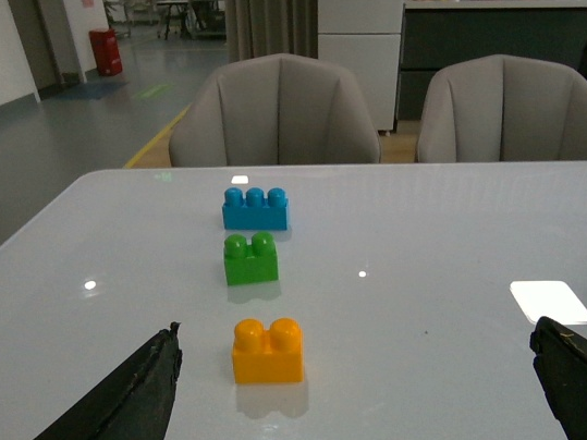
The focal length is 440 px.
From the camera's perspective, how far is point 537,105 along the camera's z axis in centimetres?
99.7

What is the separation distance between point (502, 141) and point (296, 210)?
0.633 m

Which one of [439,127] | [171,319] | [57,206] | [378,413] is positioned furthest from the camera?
[439,127]

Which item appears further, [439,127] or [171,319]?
[439,127]

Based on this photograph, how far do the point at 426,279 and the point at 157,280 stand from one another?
0.339 m

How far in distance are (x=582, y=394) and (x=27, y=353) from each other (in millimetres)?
511

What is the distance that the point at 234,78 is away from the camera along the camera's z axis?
40.29 inches

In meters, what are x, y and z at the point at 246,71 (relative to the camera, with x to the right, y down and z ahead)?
(-0.108, -0.345, 1.022)

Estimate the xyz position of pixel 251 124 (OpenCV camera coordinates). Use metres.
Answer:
(-0.101, -0.227, 1.047)

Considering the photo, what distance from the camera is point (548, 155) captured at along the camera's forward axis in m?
1.018

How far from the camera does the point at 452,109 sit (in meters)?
1.008

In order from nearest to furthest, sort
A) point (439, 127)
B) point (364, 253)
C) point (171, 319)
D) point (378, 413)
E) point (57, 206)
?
point (378, 413)
point (171, 319)
point (364, 253)
point (57, 206)
point (439, 127)

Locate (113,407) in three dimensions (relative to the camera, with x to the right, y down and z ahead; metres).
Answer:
(-0.030, 0.032, 0.073)

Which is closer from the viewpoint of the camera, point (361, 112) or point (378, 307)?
point (378, 307)

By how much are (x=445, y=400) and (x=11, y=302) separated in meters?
0.505

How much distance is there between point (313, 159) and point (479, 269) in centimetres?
58.3

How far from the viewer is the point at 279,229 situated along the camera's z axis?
25.48 inches

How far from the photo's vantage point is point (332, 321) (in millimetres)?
473

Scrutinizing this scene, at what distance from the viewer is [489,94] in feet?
3.332

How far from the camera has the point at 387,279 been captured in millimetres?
539

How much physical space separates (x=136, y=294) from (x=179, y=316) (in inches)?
2.96

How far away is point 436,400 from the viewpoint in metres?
0.379

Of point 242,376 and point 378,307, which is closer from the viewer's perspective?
point 242,376
